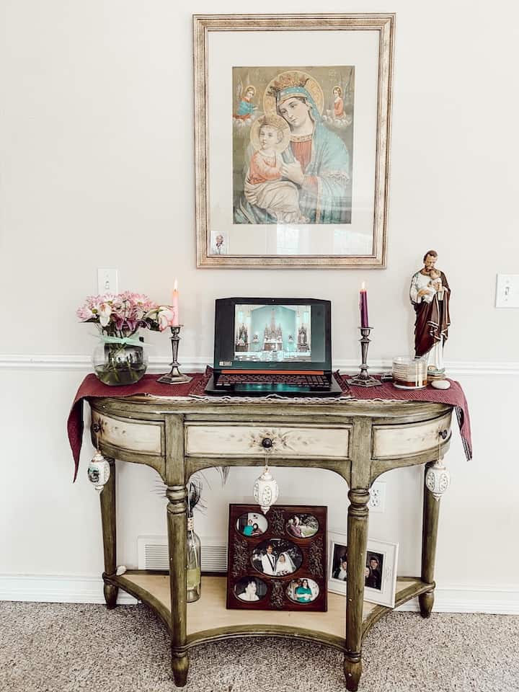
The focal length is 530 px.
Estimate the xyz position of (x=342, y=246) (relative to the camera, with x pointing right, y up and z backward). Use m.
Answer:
(0.29, 0.35, -1.84)

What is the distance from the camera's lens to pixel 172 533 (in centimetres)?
156

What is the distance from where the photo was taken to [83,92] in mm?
1809

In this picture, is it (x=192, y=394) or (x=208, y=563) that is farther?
(x=208, y=563)

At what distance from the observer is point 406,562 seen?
1982mm

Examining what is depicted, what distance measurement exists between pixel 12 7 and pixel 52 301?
99cm

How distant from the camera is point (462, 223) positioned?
1.83 m

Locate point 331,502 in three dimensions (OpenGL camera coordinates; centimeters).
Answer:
(27, -58, -195)

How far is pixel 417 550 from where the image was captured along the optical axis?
197 centimetres

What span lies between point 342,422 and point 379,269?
24.6 inches

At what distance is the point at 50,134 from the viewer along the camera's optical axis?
183cm

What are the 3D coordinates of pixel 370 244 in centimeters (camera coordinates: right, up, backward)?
(38, 35, -183)

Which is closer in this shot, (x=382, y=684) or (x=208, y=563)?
(x=382, y=684)

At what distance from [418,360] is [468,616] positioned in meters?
1.03

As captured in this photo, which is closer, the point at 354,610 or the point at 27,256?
the point at 354,610

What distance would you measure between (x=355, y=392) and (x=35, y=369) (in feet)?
3.82

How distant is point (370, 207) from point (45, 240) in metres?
1.15

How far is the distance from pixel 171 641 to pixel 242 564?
0.34 metres

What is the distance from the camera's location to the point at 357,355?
1.89 metres

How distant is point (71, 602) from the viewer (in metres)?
2.02

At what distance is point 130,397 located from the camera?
5.13 feet
